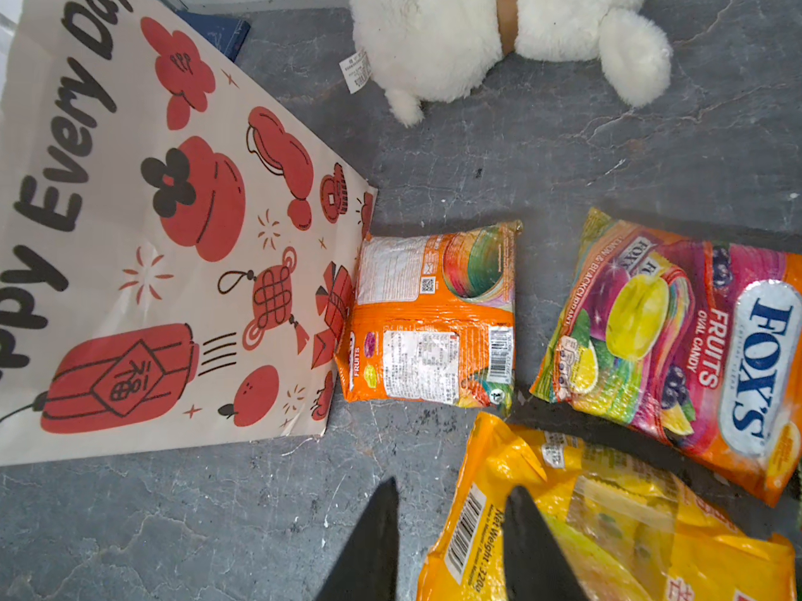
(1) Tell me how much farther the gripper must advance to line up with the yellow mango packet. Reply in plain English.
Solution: In the pointing direction, the distance still to close between the jaws and the yellow mango packet is 5.6 centimetres.
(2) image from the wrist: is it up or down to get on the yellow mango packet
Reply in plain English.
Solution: Aiming the end effector at the yellow mango packet requires, in the camera image, a move down.
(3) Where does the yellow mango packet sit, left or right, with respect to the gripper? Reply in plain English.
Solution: The yellow mango packet lies to the gripper's right.
